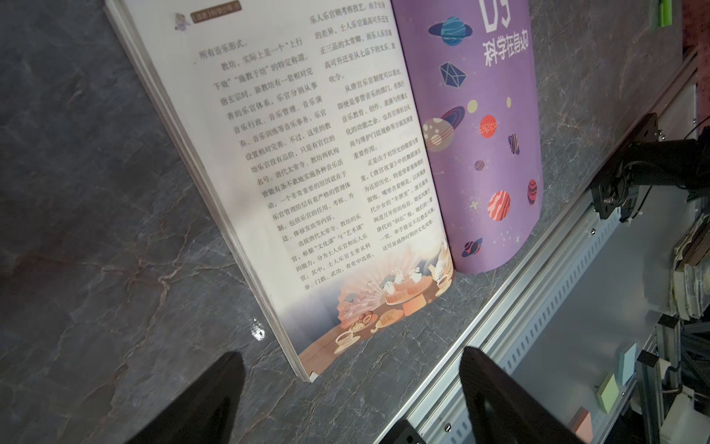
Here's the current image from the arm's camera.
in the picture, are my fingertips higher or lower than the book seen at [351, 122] Lower
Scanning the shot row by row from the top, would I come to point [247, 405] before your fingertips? No
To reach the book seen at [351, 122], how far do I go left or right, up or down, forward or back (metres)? Left 0.001 meters, then up 0.064 meters, then forward 0.141 meters
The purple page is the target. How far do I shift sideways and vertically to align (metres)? Right 0.085 meters, then up 0.116 meters
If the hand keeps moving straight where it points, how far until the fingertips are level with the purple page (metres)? 0.159 meters
